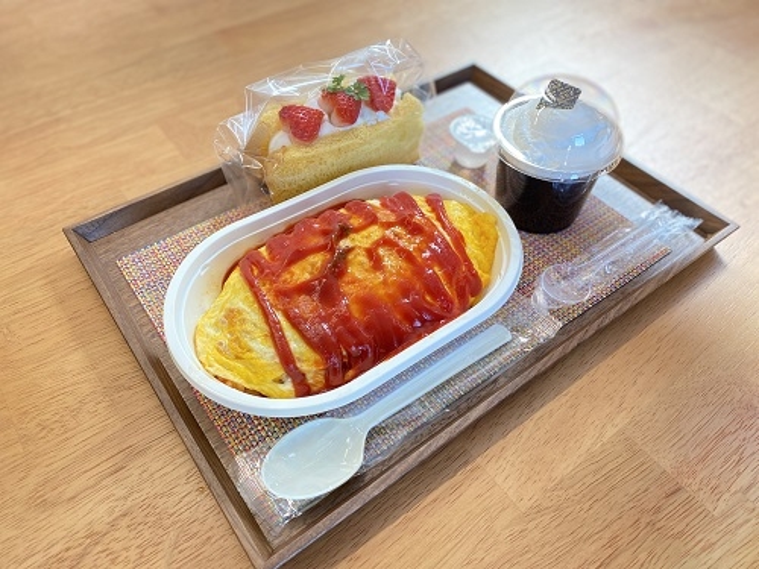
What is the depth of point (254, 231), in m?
0.319
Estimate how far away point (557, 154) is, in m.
0.345
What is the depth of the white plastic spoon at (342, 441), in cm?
30.7
